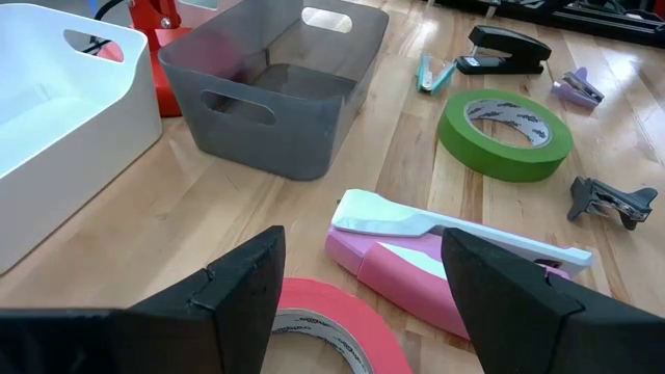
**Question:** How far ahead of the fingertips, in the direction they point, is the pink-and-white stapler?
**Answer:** 88 millimeters

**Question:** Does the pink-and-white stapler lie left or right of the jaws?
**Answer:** right

